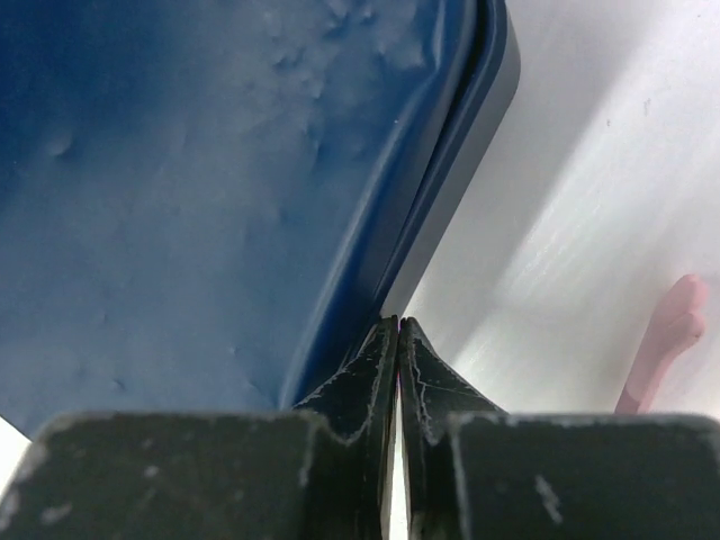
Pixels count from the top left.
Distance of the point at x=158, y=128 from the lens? 133mm from the camera.
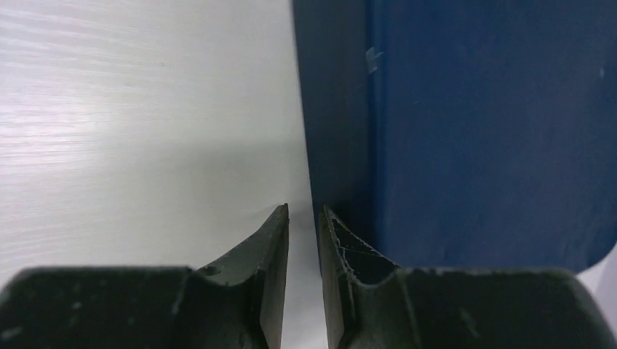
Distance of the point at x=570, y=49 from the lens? 162mm from the camera.
